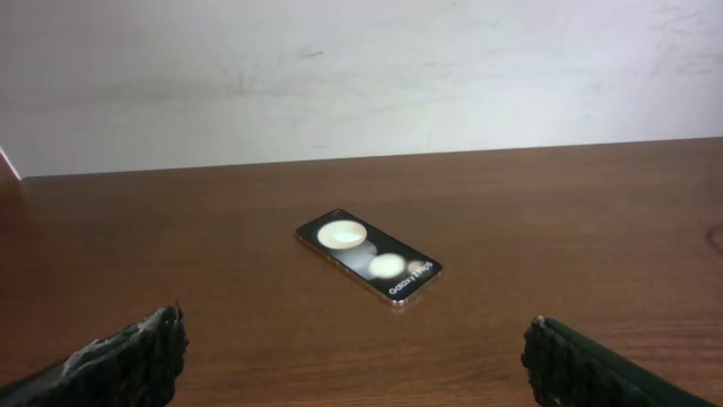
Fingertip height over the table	6.8 inches.
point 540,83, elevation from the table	4.3 inches.
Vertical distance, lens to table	9.9 inches.
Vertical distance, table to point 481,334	0.0 inches.
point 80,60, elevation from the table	7.2 inches.
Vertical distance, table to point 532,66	5.4 inches.
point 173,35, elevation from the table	8.2 inches.
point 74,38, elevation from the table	8.4 inches.
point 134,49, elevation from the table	7.6 inches.
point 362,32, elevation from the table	7.7 inches.
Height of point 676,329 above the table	0.0 inches.
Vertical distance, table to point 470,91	4.0 inches.
